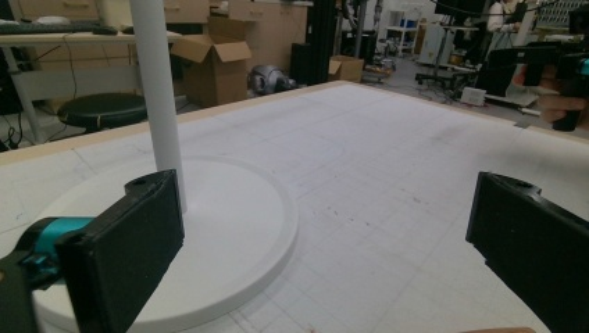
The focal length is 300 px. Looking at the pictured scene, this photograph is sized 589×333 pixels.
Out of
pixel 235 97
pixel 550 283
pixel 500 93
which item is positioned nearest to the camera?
pixel 550 283

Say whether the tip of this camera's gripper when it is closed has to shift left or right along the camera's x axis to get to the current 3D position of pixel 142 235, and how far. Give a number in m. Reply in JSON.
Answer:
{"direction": "left", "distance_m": 0.043}

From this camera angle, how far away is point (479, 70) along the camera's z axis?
330.1 centimetres

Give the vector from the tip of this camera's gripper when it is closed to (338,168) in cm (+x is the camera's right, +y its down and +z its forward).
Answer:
(4.3, -0.5, 25.3)

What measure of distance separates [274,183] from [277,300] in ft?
0.423

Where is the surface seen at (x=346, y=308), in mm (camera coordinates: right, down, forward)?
(34, 92, 195)

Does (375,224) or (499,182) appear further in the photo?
(375,224)

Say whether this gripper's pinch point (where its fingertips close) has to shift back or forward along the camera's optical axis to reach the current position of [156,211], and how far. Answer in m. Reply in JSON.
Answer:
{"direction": "back", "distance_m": 0.041}

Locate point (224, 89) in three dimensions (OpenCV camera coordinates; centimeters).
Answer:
(-55.2, -60.6, 236.3)

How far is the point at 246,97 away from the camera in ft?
8.400

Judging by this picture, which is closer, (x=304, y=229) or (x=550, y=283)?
(x=550, y=283)

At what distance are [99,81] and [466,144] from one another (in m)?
2.018

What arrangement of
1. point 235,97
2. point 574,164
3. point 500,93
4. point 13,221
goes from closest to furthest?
point 13,221 → point 574,164 → point 235,97 → point 500,93

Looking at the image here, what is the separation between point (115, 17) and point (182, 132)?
58.80 inches

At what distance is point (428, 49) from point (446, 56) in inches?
12.88

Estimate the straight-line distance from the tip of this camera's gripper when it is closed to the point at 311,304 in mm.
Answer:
116

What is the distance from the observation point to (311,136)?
45.1 cm

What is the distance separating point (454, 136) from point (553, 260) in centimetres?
48.3

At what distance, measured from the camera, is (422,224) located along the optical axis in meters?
0.280

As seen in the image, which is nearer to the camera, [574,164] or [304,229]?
[304,229]

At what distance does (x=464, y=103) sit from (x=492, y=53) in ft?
10.733

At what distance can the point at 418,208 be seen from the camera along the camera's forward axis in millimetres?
300

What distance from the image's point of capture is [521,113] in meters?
2.965

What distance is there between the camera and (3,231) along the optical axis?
0.771 feet

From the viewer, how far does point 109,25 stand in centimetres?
151.9

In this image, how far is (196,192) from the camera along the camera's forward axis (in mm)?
282

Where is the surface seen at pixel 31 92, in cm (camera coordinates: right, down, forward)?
(-141.3, -40.0, 160.5)
